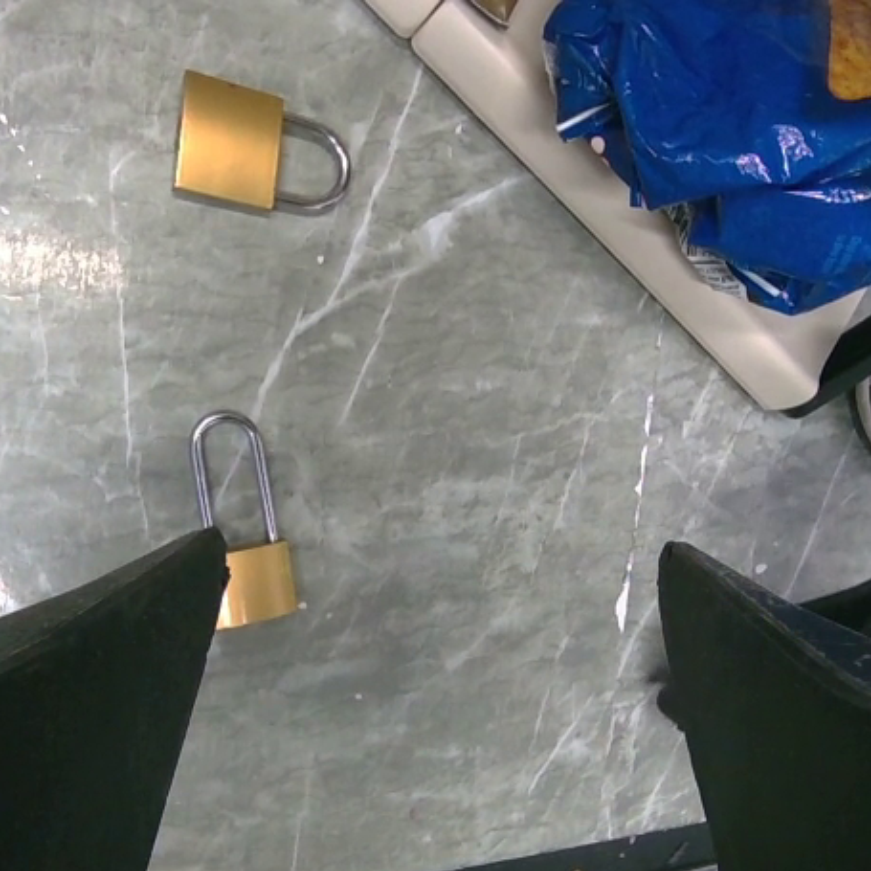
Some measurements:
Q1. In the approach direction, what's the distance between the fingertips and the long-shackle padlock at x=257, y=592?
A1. Looks like 1.9 inches.

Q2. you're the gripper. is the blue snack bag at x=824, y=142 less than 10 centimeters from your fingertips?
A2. No.

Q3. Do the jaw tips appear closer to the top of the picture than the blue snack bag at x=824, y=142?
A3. No.

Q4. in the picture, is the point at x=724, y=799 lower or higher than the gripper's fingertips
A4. In the picture, the point at x=724, y=799 appears lower than the gripper's fingertips.

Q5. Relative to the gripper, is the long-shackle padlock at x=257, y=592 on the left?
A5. Yes.

